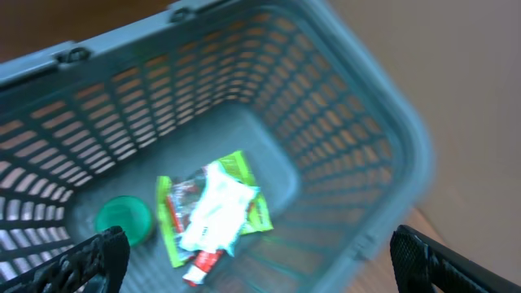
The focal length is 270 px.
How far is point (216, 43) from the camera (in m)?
0.323
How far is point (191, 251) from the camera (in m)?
0.393
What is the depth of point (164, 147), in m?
0.458
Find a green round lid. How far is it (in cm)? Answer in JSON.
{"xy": [124, 218], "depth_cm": 33.0}
